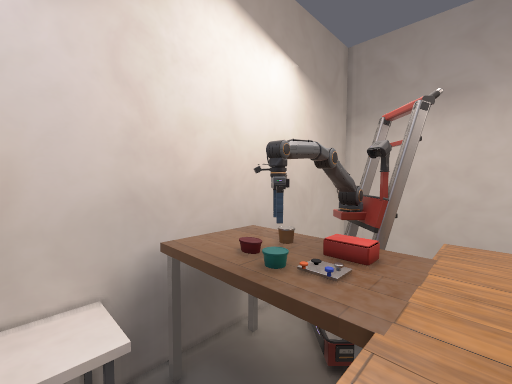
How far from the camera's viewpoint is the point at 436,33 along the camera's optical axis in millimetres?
2400

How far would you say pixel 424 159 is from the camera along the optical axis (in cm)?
250.7

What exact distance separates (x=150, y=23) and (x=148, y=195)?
92.4 cm

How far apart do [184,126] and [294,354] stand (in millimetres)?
1559

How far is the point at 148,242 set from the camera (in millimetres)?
1352

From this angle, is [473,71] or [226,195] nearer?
[226,195]

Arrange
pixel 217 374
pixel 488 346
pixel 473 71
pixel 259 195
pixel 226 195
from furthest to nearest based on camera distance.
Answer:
pixel 473 71 > pixel 259 195 > pixel 226 195 > pixel 217 374 > pixel 488 346

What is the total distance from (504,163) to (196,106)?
2598mm

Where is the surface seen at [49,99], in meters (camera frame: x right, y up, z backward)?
(-0.870, 0.390, -1.029)

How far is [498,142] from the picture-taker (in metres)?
2.129

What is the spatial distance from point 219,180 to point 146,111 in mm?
613

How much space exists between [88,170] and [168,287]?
70.5cm

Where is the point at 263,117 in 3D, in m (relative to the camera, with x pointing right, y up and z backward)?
(0.061, 0.602, -1.975)

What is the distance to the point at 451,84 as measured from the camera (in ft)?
7.661

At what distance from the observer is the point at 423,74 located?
8.156 feet

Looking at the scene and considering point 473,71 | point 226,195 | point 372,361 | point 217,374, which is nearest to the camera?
point 372,361

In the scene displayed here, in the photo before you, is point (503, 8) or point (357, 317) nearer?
point (357, 317)

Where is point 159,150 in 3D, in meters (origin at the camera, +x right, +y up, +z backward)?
(-0.543, 0.234, -1.375)

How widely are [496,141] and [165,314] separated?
296.5 cm

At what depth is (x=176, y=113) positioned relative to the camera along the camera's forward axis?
56.64 inches

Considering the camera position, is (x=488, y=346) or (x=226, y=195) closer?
(x=488, y=346)

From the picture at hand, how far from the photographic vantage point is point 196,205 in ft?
5.124

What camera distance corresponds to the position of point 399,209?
2684mm
